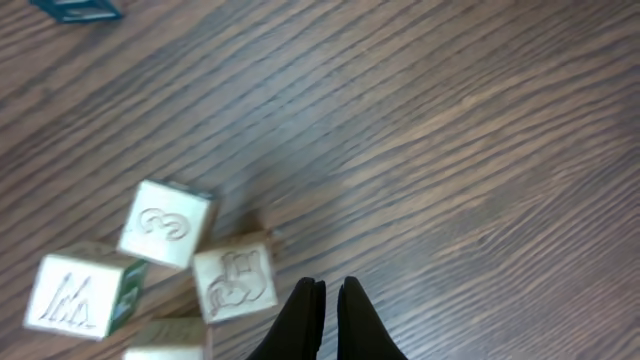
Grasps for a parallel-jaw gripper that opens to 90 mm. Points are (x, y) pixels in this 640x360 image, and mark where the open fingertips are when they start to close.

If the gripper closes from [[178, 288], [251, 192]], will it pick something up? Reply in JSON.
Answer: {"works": true}

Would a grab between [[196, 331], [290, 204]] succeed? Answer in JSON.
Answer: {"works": false, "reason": "blocked"}

